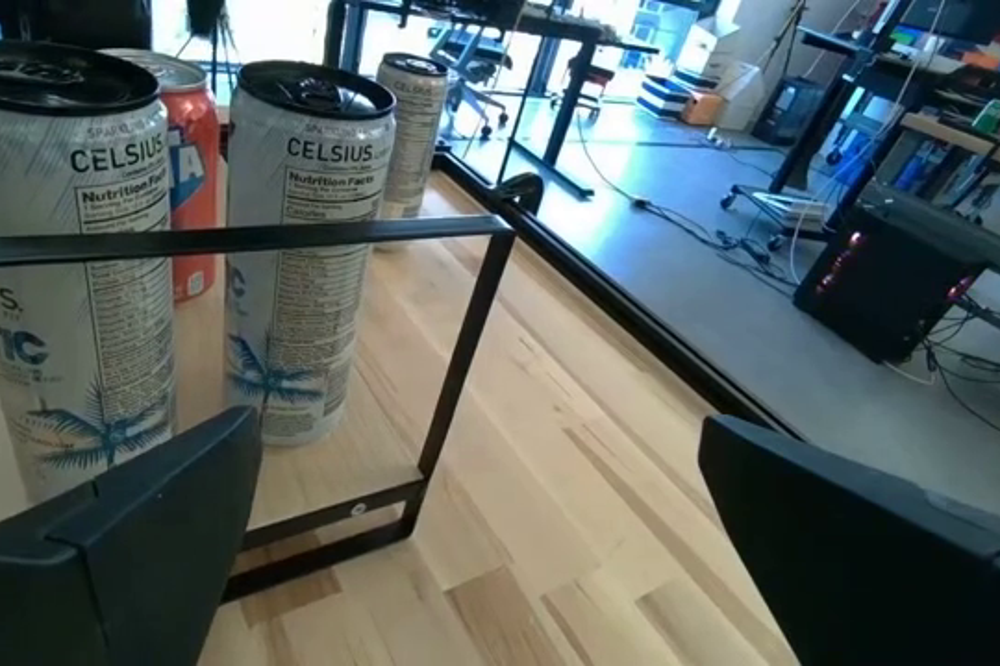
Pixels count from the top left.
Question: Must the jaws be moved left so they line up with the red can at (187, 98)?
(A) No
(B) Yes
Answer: (B)

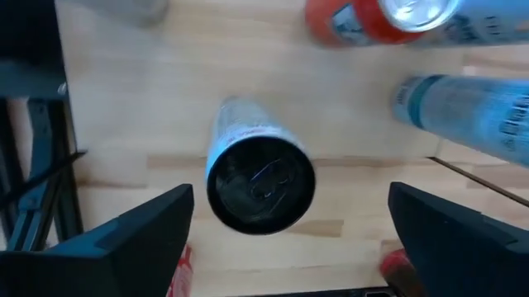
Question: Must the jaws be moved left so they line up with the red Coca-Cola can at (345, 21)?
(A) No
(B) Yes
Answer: (A)

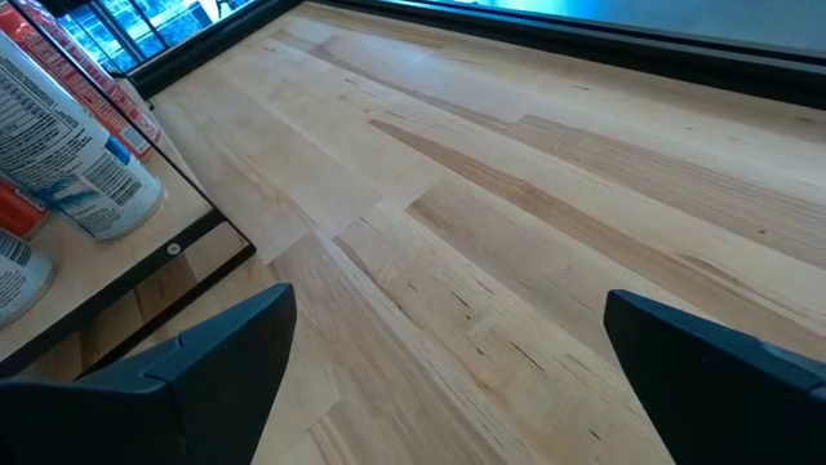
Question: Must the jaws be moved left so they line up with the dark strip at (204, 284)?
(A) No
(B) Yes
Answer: (B)

